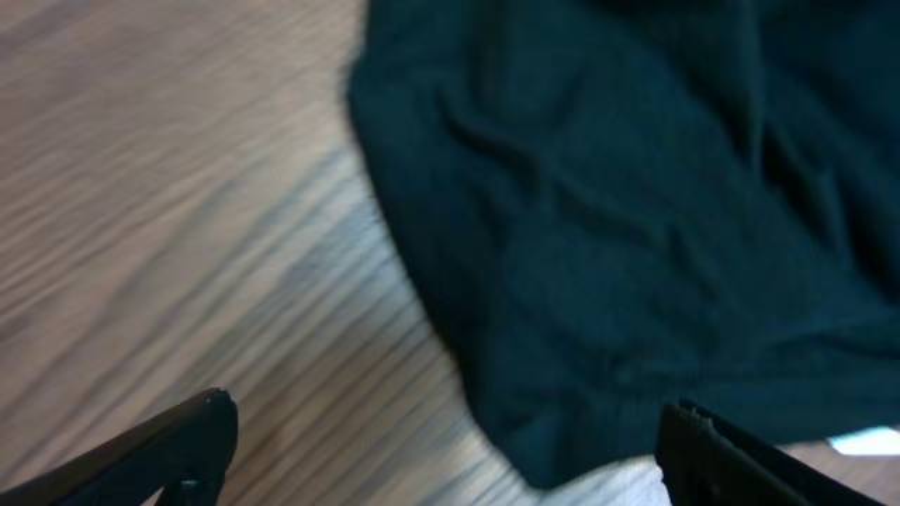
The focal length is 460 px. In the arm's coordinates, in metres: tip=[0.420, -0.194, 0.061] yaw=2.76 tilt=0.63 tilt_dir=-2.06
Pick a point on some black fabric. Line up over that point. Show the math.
Black fabric: at (633, 155)
Where the gripper would land: (433, 382)
Offset right in the image ≈ 0.077 m
Offset up in the image ≈ 0.086 m
Image right, in the arm's axes = (cos(yaw), sin(yaw)) = (cos(2.76), sin(2.76)) = (-0.928, 0.372)
Image up, in the arm's axes = (-sin(yaw), cos(yaw)) = (-0.372, -0.928)
Move = offset right * image right + offset up * image up = 0.077 * (-0.928, 0.372) + 0.086 * (-0.372, -0.928) = (-0.103, -0.051) m
New position = tip + move = (0.420, -0.194) + (-0.103, -0.051) = (0.317, -0.245) m
Length of the move = sqrt((-0.103)^2 + (-0.051)^2) = 0.115 m
Already lined up (within 0.02 m)? 0.115 >= 0.02, so no
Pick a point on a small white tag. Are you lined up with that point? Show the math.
Small white tag: at (873, 442)
Where the gripper would land: (433, 382)
Offset right in the image ≈ 0.165 m
Offset up in the image ≈ -0.022 m
Image right, in the arm's axes = (cos(yaw), sin(yaw)) = (cos(2.76), sin(2.76)) = (-0.928, 0.372)
Image up, in the arm's axes = (-sin(yaw), cos(yaw)) = (-0.372, -0.928)
Move = offset right * image right + offset up * image up = 0.165 * (-0.928, 0.372) + (-0.022) * (-0.372, -0.928) = (-0.145, 0.082) m
New position = tip + move = (0.420, -0.194) + (-0.145, 0.082) = (0.275, -0.112) m
Length of the move = sqrt((-0.145)^2 + 0.082^2) = 0.167 m
Lined up (within 0.02 m)? 0.167 >= 0.02, so no
